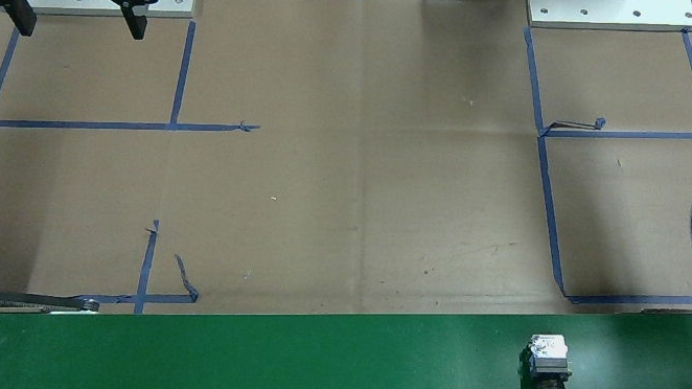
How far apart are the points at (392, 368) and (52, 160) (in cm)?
52.7
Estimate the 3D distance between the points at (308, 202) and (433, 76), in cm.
26.7
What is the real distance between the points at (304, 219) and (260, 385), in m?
0.234
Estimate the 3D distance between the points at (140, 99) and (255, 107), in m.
0.155
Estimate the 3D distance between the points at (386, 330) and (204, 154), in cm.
35.9
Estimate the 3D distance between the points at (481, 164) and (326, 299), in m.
0.270
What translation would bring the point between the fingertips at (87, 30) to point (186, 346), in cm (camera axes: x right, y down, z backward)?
3.8, 29.3, -14.0
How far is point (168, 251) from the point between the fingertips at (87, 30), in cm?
33.8
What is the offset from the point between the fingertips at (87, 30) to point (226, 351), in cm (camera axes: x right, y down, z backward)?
7.9, 29.8, -14.0
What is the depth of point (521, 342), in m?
0.767
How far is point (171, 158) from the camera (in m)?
0.937
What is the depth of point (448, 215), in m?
0.915
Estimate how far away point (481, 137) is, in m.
0.980
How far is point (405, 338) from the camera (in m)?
0.764
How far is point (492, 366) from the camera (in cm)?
75.5
